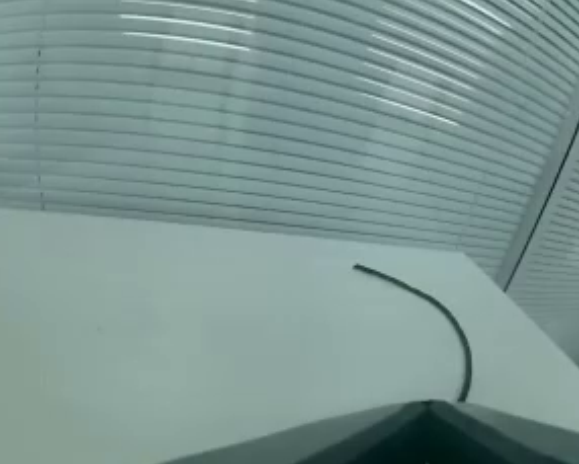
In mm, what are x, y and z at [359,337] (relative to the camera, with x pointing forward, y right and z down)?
(280, 62, 102)

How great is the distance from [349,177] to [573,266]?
0.64 metres

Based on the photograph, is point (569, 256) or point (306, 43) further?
point (569, 256)

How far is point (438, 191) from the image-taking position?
0.47 m

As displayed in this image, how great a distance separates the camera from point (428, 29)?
0.37 m

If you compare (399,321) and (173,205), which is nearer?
(399,321)

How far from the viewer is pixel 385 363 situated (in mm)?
249

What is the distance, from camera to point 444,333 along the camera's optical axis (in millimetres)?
287

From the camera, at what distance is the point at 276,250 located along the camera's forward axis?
1.350 ft

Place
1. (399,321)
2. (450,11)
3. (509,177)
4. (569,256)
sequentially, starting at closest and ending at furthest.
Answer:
(399,321) → (450,11) → (509,177) → (569,256)

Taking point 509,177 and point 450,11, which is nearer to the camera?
point 450,11

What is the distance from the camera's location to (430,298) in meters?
0.34

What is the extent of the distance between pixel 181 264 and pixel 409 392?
10.89 inches

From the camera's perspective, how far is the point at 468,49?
37.3 cm

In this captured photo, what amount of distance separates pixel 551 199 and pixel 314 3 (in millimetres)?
548

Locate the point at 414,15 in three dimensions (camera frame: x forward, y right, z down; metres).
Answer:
(0.362, 0.146, -0.315)

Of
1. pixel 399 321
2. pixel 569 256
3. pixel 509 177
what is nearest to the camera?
pixel 399 321

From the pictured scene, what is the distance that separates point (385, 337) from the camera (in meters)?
0.28

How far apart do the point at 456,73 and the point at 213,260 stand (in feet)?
1.42

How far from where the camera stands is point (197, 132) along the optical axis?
441 mm

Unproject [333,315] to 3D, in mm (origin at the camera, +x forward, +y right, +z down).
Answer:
(309, 41, 85)

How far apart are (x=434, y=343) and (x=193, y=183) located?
0.39 meters

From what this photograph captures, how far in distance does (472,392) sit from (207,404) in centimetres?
22.1
